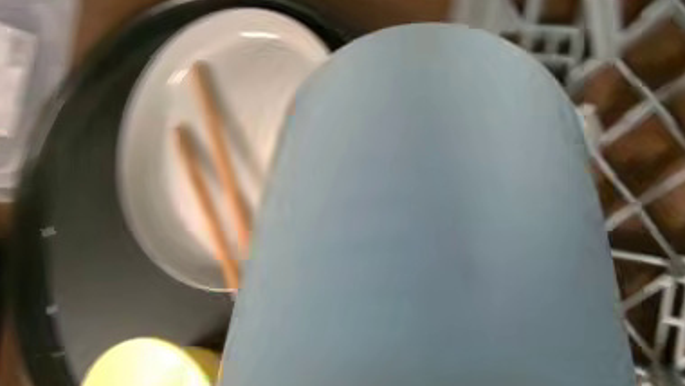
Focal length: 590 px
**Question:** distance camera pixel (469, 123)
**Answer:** Roughly 8.9 cm.

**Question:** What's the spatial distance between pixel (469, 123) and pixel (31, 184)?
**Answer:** Roughly 48.7 cm.

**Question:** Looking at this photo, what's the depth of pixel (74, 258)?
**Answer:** Roughly 48.4 cm.

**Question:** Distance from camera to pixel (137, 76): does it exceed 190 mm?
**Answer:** Yes.

